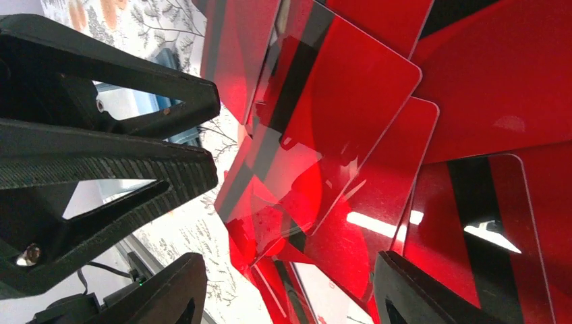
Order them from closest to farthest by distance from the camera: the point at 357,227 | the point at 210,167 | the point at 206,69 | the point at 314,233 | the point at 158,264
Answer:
1. the point at 210,167
2. the point at 357,227
3. the point at 314,233
4. the point at 206,69
5. the point at 158,264

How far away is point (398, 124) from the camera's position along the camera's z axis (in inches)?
3.68

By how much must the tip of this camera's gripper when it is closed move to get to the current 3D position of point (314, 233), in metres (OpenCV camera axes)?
(0.011, -0.001, 0.043)

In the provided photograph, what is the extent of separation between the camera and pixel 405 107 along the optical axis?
3.57 inches

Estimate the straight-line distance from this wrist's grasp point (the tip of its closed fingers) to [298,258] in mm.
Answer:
63

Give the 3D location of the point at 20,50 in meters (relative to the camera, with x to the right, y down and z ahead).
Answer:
(-0.093, -0.040, 0.101)

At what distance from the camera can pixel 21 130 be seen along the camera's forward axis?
0.244 feet

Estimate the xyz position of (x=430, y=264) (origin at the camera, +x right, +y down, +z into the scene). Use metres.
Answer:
(0.050, 0.035, 0.102)

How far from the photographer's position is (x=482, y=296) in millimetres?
92

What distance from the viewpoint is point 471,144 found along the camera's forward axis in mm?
82

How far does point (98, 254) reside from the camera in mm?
101

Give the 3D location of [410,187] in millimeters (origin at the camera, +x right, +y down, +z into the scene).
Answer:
(42, 8, 98)

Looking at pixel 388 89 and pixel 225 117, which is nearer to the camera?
pixel 388 89

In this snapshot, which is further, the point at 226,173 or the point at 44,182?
the point at 226,173

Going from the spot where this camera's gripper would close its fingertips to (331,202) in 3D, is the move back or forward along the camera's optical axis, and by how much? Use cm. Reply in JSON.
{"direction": "forward", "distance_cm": 2.9}

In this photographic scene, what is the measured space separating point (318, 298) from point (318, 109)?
106 millimetres

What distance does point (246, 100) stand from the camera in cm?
15.1

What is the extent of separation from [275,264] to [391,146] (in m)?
0.114

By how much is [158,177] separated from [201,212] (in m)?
0.165

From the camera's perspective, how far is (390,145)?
9.8 cm

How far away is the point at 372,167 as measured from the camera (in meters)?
0.105

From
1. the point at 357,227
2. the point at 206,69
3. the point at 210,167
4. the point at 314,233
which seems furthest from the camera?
the point at 206,69

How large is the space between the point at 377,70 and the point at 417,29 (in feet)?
0.052

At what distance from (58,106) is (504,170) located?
15.9cm

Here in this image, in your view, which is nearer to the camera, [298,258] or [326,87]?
[326,87]

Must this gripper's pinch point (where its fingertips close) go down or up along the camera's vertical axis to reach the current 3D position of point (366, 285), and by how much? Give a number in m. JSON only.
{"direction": "down", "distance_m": 0.018}

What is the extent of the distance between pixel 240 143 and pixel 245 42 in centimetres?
5.7
